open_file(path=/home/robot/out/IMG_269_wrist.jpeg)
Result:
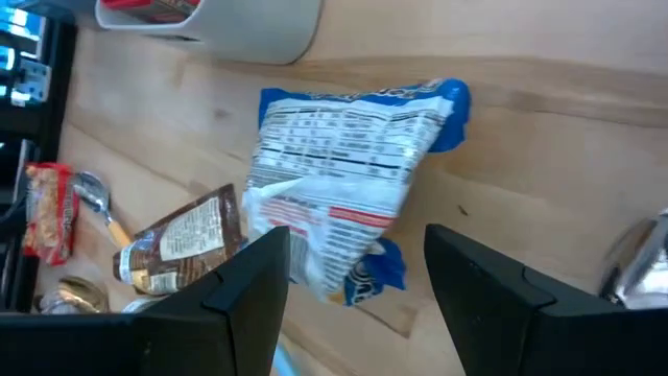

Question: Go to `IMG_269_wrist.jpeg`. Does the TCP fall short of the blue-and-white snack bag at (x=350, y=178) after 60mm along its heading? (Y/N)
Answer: N.

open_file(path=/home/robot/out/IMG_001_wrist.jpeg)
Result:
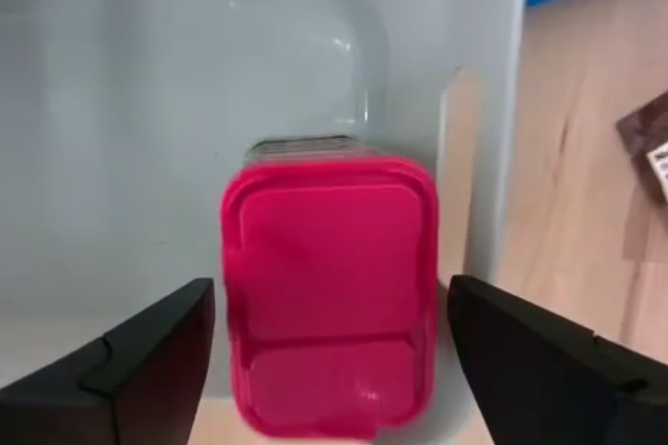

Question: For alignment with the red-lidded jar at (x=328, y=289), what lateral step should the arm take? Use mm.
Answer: 2mm to the left.

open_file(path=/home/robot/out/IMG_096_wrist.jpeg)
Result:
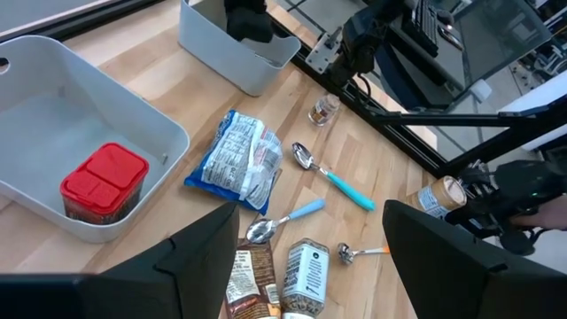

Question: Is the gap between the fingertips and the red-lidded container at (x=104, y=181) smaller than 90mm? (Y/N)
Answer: N.

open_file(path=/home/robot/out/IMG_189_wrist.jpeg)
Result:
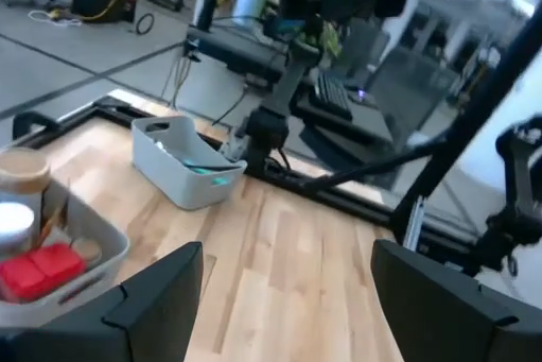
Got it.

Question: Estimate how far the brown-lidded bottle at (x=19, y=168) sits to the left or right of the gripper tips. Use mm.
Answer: 277mm to the left.

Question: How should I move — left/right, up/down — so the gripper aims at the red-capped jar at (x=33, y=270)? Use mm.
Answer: 221mm to the left and 121mm down.

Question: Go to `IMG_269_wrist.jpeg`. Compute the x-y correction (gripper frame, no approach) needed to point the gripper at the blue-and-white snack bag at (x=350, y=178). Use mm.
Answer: 4mm to the left and 12mm up.

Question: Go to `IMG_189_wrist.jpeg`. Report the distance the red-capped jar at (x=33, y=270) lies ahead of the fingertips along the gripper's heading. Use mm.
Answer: 179mm.

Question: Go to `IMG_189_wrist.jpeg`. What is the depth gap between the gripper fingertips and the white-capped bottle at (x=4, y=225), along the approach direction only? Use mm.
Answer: 193mm.

